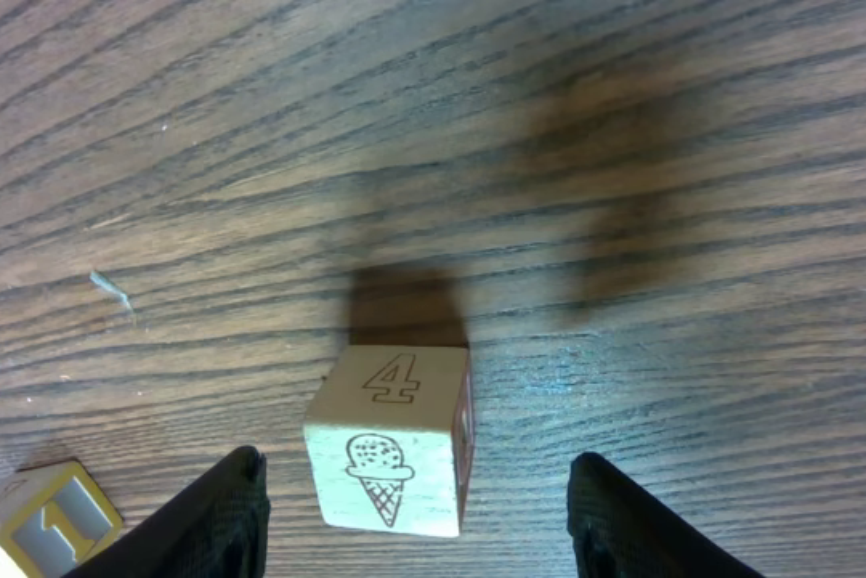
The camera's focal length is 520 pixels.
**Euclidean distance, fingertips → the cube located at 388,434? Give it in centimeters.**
1.1 cm

